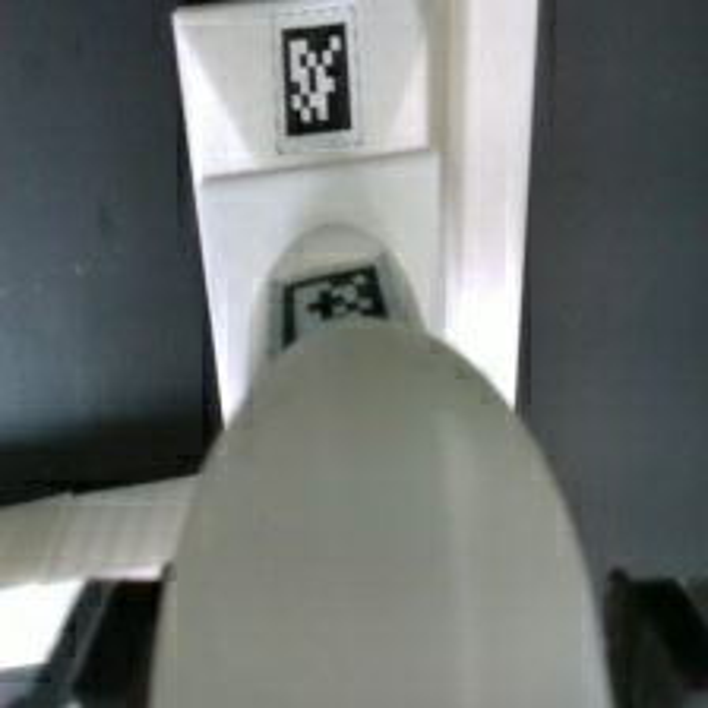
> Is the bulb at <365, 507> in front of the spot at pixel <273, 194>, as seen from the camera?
yes
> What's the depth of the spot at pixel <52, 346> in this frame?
The depth is 18.7 centimeters.
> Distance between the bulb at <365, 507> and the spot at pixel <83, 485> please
Roughly 16.8 centimeters in a straight line.
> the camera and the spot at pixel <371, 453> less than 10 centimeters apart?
yes
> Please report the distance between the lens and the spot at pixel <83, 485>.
20.3 centimeters or so.
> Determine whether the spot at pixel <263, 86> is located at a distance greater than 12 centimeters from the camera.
yes
